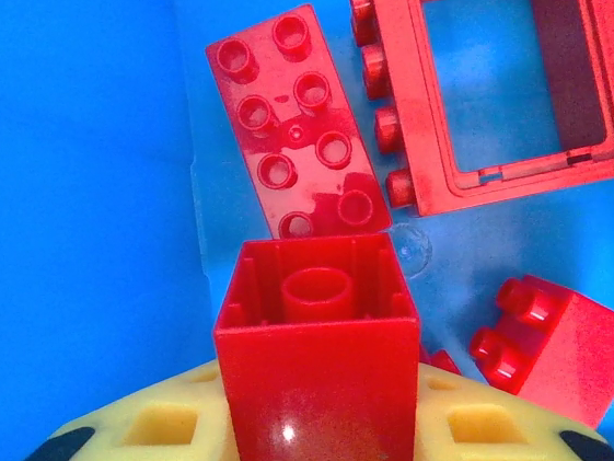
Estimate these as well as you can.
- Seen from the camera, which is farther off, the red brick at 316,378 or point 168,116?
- point 168,116
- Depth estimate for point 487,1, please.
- approximately 4.9 inches
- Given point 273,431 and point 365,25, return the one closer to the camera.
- point 273,431
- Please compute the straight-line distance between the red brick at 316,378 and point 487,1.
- approximately 4.7 inches
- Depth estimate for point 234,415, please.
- approximately 2.7 inches
